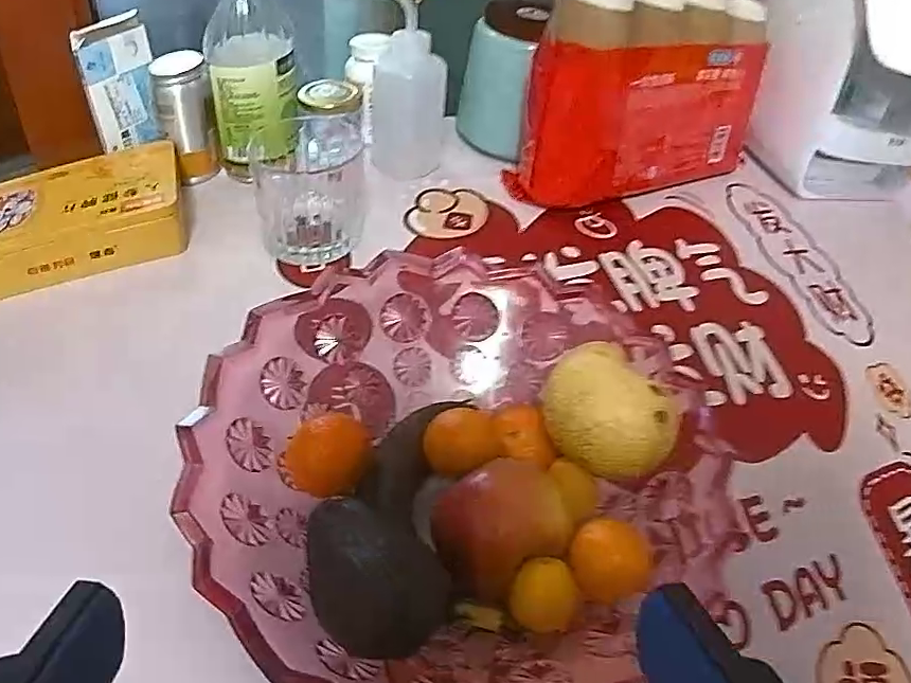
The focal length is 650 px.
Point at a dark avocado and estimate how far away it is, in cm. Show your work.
Location: (378, 582)
Edge pixels: (379, 511), (379, 659)
Span in the image = 659 - 511 = 148 px
Real span ≈ 6.3 cm
Distance from the camera = focal length · real span / span in the image = 650 · 6.3 / 148 = 27.7 cm
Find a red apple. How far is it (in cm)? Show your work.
Location: (502, 516)
Edge pixels: (461, 478), (526, 559)
Span in the image = √((526 - 461)² + (559 - 478)²) = 104 px
Real span ≈ 4.9 cm
Distance from the camera = focal length · real span / span in the image = 650 · 4.9 / 104 = 30.6 cm
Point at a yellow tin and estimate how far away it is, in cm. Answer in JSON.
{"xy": [96, 215], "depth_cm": 44.5}
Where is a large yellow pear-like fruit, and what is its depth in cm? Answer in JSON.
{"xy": [614, 420], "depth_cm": 29.0}
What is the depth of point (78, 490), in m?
0.364
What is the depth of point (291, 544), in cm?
31.8
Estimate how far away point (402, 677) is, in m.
0.264
